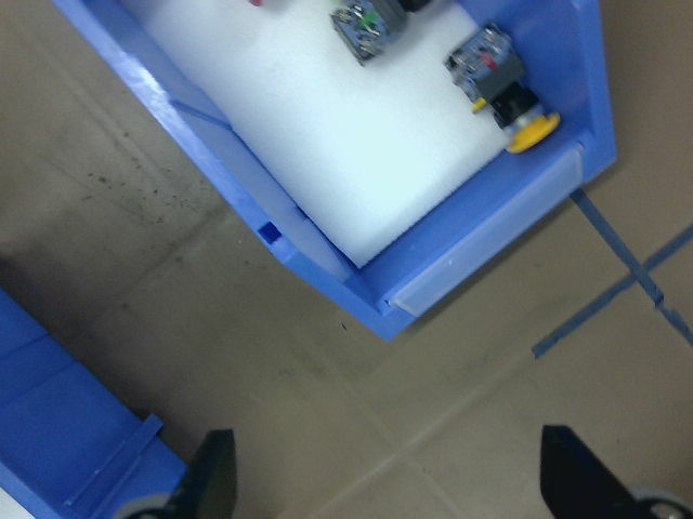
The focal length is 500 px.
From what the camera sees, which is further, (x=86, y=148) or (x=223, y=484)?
(x=86, y=148)

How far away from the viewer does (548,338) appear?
1.314ft

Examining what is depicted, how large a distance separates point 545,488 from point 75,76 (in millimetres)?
403

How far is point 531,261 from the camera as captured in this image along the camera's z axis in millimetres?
391

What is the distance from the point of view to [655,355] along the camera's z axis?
401mm

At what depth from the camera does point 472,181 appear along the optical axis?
36.1 centimetres

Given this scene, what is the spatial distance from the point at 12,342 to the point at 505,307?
372 millimetres

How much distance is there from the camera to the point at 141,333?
40.5cm

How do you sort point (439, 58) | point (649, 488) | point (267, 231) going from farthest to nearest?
point (649, 488) > point (439, 58) > point (267, 231)

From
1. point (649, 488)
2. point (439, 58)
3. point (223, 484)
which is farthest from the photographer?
point (649, 488)

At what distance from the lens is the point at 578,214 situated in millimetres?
385

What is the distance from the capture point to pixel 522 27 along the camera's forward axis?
30.2 cm

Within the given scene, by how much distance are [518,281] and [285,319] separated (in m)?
0.187

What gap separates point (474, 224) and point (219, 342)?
0.224 metres

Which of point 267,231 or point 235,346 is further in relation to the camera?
point 235,346

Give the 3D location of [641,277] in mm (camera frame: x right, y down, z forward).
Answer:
(227, 15, 391)

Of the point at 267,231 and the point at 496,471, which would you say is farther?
the point at 496,471

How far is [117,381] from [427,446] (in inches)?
10.30

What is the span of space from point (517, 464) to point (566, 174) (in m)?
0.249

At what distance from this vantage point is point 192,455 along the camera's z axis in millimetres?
421

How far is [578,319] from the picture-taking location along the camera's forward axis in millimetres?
398

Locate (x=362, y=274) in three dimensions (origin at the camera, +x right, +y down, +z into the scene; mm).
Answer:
(8, 11, 370)

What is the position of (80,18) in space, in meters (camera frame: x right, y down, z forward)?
(-0.126, -0.112, 0.233)
